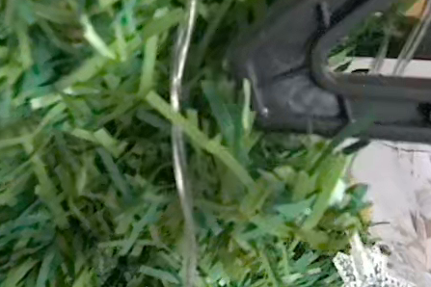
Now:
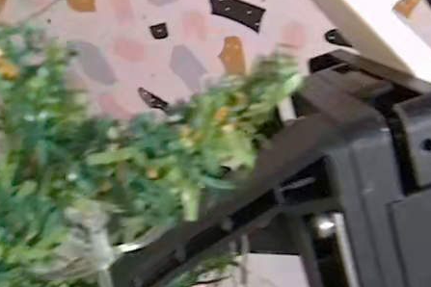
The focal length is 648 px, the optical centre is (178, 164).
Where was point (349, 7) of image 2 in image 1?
moved
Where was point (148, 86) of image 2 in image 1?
out of view
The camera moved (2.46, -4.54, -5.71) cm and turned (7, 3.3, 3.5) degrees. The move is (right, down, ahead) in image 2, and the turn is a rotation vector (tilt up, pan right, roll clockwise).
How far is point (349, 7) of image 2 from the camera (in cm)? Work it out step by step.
Match in image 1: it moved, so can't triangulate
Depth by eye ≈ 16.4 cm
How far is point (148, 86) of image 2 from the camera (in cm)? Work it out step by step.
Match in image 1: out of view, so can't triangulate
Depth by eye ≈ 67.2 cm
